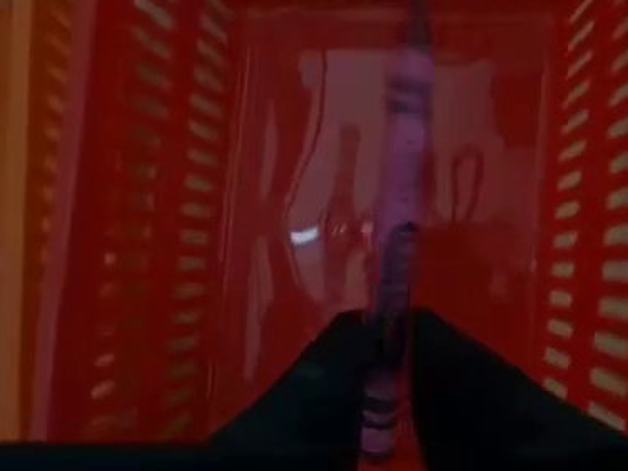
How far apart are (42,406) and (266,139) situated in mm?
86

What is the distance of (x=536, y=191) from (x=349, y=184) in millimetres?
49

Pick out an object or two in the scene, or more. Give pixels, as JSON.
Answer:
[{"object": "magenta crayon", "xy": [398, 189]}]

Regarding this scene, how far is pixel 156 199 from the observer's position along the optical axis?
0.127 metres

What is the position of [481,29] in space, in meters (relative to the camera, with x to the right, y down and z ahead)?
(0.044, -0.054, 0.142)

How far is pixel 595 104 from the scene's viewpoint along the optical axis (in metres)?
0.117

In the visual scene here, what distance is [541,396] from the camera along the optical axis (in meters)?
0.068

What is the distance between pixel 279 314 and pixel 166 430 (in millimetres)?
41

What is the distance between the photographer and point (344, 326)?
0.097 metres

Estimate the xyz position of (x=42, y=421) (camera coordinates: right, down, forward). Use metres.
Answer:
(-0.050, 0.034, 0.101)

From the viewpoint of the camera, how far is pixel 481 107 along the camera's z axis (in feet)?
0.465

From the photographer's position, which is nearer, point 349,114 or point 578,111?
point 578,111

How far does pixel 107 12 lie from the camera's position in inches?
4.21

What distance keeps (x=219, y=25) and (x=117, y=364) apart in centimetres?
8.8

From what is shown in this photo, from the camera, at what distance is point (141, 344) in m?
0.125

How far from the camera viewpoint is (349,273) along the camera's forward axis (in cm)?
14.6

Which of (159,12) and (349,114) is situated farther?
(349,114)

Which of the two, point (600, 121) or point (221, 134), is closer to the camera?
point (600, 121)
